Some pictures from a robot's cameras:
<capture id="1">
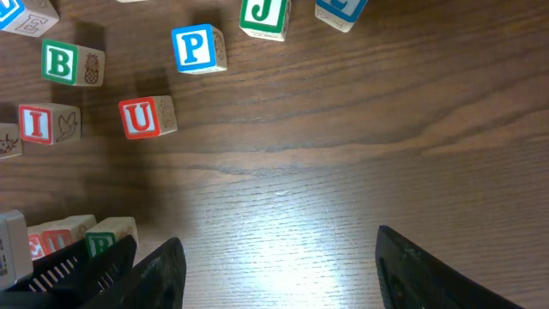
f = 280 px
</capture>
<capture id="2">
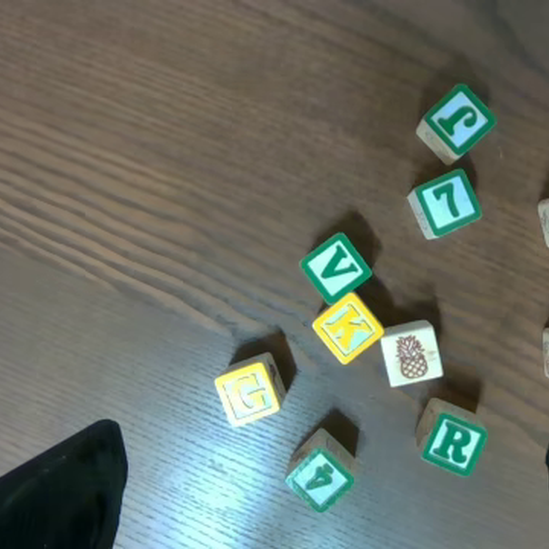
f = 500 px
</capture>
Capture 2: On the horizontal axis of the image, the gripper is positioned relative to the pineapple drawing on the left.
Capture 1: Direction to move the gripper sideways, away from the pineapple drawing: right.
